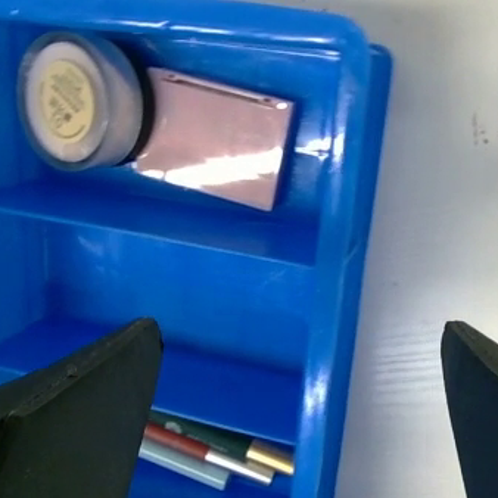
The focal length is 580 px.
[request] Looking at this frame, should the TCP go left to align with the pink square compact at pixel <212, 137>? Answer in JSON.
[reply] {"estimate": true}
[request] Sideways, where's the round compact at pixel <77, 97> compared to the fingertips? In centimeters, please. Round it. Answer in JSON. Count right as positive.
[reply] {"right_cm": -10}
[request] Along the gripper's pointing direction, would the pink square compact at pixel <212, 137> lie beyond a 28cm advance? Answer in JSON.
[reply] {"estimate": false}
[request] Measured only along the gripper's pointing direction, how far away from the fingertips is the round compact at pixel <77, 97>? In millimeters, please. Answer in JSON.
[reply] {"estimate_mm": 136}
